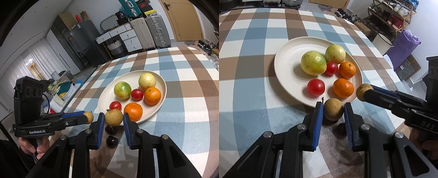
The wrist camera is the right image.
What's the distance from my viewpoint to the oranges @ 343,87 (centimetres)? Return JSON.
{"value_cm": 26.9}
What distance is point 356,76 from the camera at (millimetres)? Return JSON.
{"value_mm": 344}
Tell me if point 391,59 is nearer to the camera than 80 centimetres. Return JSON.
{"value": false}
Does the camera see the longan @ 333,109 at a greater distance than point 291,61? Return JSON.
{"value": false}
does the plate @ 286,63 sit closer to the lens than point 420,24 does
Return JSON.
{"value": true}
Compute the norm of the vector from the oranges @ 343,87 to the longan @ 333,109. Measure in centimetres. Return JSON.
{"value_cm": 14.5}
